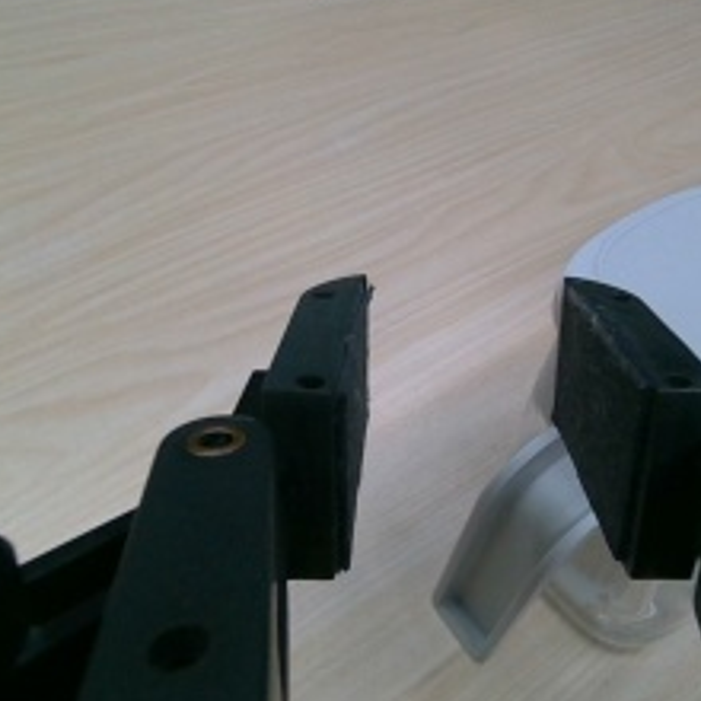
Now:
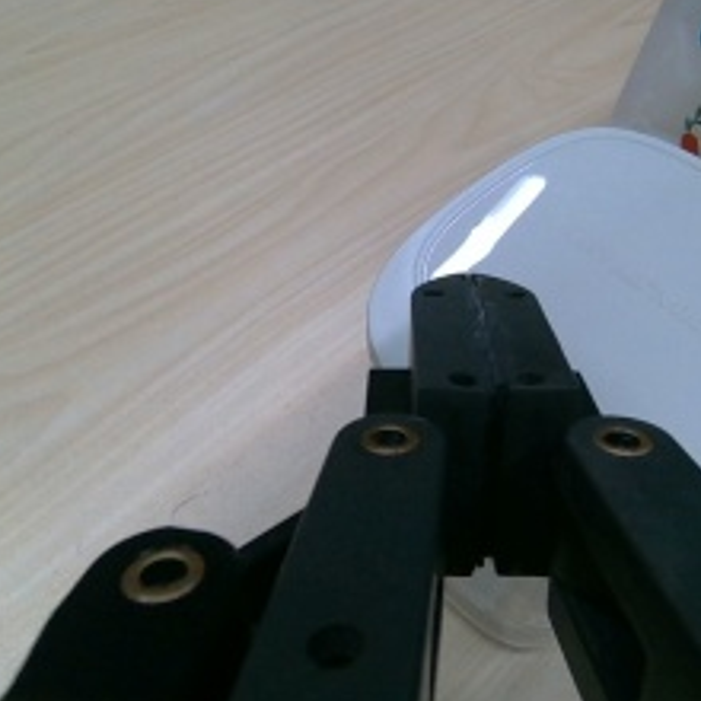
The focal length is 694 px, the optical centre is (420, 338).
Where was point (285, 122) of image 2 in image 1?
[410, 164]
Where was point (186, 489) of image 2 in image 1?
hidden
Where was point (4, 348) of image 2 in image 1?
[158, 328]
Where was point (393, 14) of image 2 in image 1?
[509, 82]
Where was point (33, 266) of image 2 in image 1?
[186, 261]
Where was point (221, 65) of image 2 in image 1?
[355, 110]
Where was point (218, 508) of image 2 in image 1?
hidden
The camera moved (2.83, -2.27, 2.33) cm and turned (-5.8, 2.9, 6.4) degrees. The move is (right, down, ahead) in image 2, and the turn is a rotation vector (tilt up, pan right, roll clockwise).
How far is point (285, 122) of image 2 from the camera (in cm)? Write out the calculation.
Match in image 1: (410, 164)
Lens distortion: small
With the camera's turn undone = (410, 164) rotated by (5.8, -2.9, -6.4) degrees = (350, 91)
Disparity in x = 350 − 285 = 65 px
Pixels from centre = 350 − 420 = -70 px
Depth = (focal length × move right − pixels from centre × move ahead) / disparity = (694 × 2.83 − (-70) × 2.33) / 65 = (1964.02 − (-163.1)) / 65 = 2127.12 / 65 = 32.7 cm
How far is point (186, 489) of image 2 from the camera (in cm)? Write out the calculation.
Match in image 1: hidden, so can't triangulate
Depth by eye ≈ 21.9 cm
